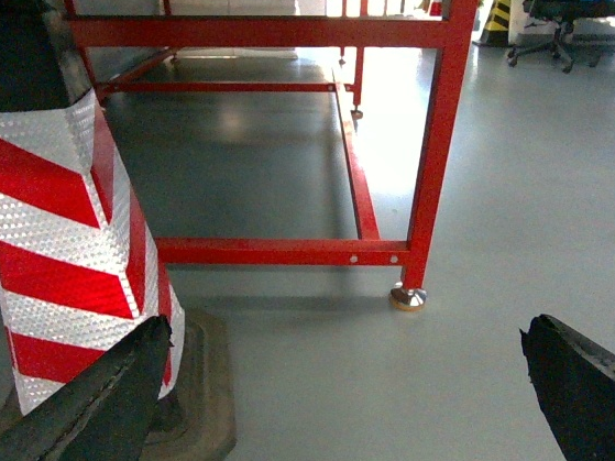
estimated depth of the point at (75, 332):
548 mm
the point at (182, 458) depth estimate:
628 mm
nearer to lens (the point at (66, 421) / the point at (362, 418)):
The point at (66, 421)
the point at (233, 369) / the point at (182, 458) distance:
189 mm
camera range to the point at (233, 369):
795 mm
